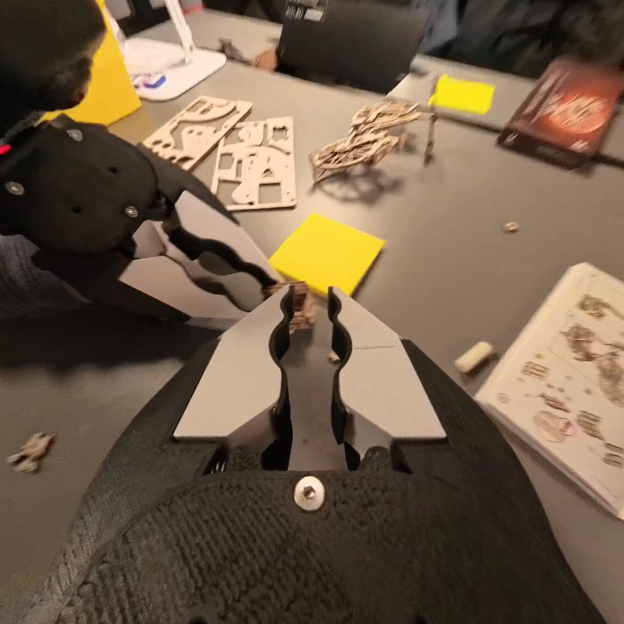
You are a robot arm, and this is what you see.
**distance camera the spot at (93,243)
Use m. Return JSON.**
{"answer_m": 0.131}

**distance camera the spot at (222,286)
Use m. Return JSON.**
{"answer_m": 0.226}

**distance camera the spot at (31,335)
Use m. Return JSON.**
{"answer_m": 0.204}

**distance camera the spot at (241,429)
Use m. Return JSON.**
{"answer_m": 0.066}

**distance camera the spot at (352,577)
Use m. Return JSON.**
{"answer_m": 0.040}

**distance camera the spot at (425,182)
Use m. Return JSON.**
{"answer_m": 0.290}

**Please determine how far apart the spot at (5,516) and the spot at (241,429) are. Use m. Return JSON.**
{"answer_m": 0.198}

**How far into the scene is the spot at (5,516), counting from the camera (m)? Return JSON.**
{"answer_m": 0.149}

